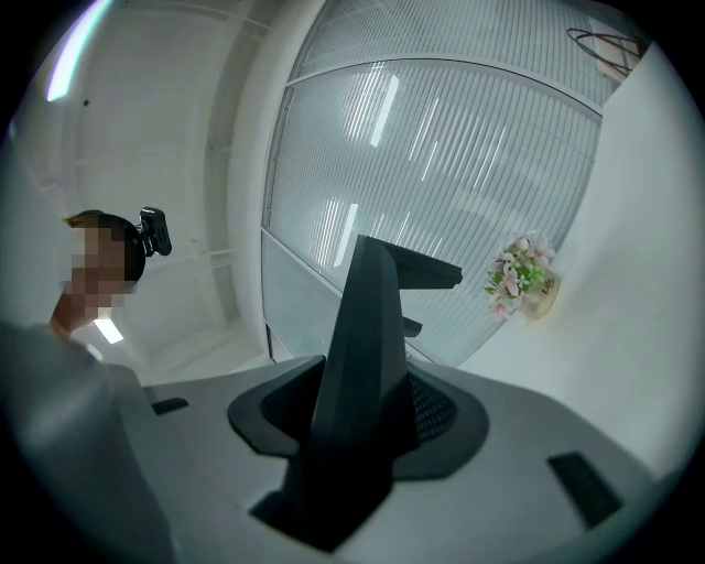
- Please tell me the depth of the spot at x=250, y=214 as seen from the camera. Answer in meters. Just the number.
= 1.204
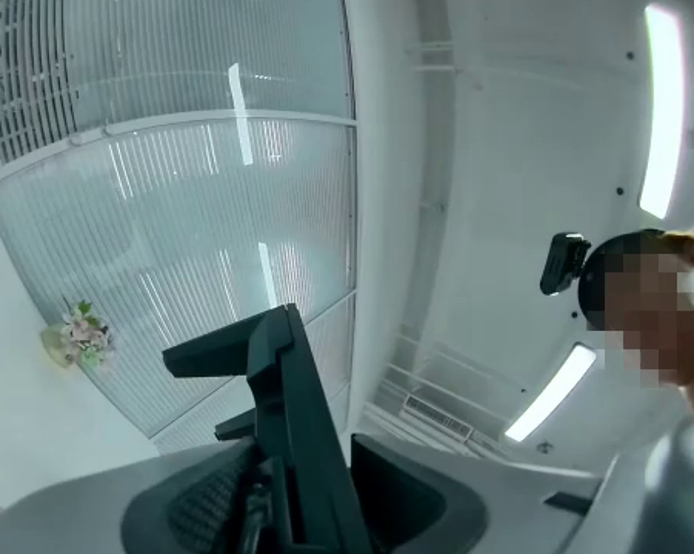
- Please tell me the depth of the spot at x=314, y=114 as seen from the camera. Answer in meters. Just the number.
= 0.967
